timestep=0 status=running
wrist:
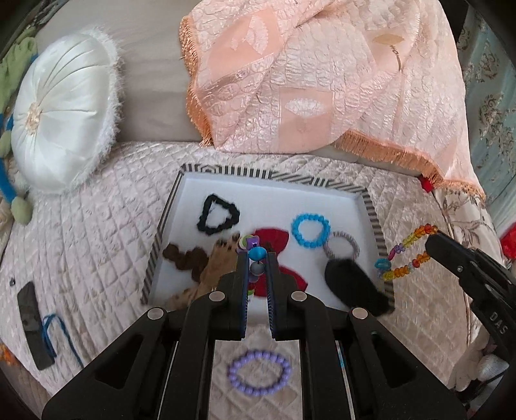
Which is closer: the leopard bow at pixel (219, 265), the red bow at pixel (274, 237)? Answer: the leopard bow
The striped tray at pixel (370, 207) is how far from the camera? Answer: about 306 mm
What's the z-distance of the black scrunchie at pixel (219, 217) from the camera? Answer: about 295 mm
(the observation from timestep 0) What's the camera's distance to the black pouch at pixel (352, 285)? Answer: about 214 mm
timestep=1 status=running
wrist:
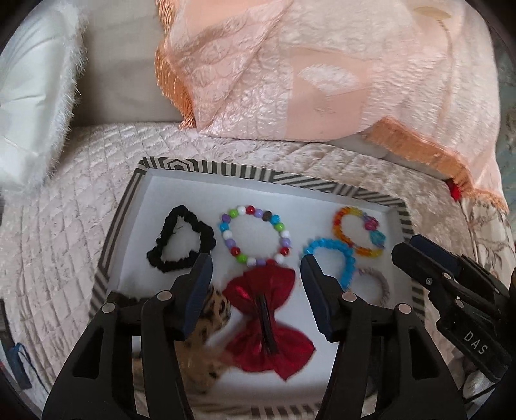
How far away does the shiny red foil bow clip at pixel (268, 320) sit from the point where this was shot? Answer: about 145 mm
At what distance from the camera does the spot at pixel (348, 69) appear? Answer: about 176 mm
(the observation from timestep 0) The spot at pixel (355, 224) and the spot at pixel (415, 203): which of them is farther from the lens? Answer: the spot at pixel (415, 203)
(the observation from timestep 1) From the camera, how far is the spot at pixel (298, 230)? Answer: about 208 mm
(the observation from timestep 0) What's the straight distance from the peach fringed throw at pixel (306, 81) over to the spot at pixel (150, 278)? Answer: about 395 mm
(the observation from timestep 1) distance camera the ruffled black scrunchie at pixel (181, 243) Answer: about 186 mm
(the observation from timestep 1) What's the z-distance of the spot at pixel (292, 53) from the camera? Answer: about 185 mm
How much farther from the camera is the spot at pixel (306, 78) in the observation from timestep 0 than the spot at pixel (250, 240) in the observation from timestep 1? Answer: 95 mm
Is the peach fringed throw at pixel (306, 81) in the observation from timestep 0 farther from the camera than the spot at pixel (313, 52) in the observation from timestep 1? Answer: yep
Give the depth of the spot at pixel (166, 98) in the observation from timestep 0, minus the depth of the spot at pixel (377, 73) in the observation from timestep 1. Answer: 180 mm
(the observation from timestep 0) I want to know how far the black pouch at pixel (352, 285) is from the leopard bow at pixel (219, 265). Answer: about 161 mm
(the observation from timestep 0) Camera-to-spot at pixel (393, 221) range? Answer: about 336 mm
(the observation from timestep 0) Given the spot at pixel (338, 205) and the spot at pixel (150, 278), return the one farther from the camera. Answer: the spot at pixel (338, 205)
